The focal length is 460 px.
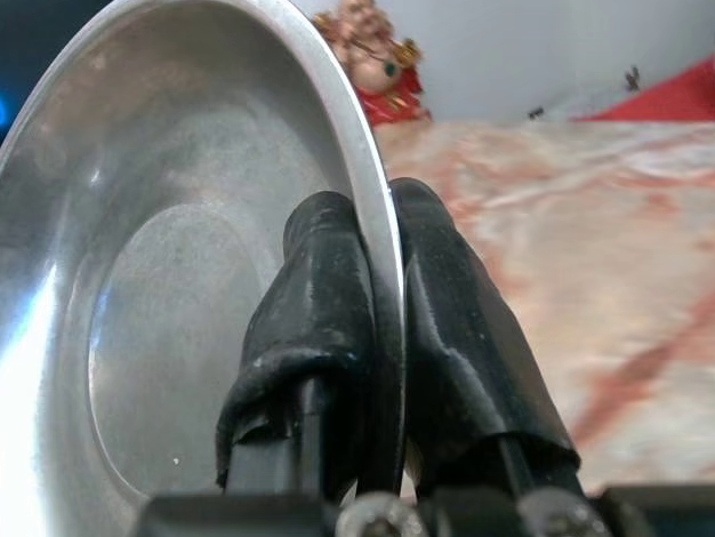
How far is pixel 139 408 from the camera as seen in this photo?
0.145m

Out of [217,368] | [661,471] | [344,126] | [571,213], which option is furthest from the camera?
[571,213]

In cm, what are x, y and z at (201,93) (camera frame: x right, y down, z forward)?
(-4.8, -5.4, 14.0)

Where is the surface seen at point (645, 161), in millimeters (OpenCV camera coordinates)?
(285, -106, 450)

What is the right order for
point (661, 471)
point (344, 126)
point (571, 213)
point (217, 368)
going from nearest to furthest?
point (344, 126)
point (217, 368)
point (661, 471)
point (571, 213)

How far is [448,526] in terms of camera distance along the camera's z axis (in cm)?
5.3

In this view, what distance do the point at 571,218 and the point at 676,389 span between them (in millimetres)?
201

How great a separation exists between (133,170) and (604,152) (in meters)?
0.488

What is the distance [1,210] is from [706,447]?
31.9 centimetres

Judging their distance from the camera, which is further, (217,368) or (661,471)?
(661,471)

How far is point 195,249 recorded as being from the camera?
142 mm

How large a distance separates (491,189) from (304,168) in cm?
43.0

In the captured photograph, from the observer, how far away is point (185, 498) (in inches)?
2.10

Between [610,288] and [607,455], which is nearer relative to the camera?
[607,455]

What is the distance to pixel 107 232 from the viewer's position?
0.174m

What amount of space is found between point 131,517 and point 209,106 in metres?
0.128

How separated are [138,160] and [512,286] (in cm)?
27.3

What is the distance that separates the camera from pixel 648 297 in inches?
11.62

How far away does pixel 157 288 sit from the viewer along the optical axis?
151 mm

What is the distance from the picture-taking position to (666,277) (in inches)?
12.04

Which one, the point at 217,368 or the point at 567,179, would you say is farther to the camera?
the point at 567,179

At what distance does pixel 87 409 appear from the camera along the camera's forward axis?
163 millimetres

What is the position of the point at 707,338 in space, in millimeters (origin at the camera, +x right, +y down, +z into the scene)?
(196, 39, 256)
